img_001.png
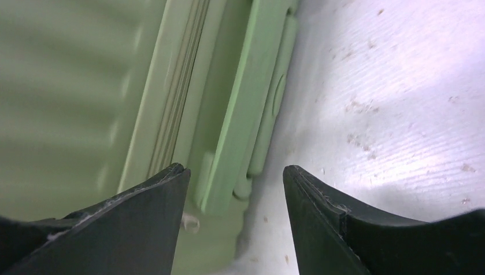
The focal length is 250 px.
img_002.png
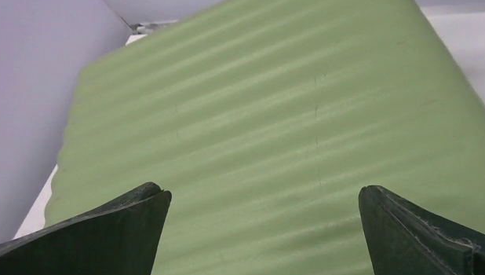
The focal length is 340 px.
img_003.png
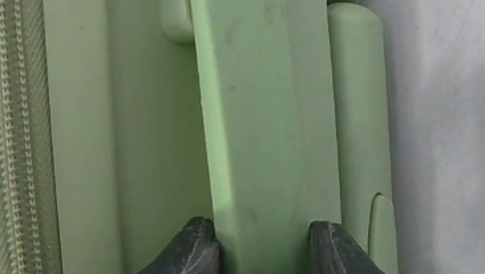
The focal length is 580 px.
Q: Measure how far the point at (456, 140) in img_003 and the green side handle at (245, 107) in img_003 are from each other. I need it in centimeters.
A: 9.1 cm
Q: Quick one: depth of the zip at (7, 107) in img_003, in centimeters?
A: 11.9 cm
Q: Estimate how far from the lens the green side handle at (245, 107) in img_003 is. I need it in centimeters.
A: 12.6 cm
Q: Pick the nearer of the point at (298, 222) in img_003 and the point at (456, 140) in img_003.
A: the point at (298, 222) in img_003
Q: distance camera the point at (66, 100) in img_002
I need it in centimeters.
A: 85.8 cm
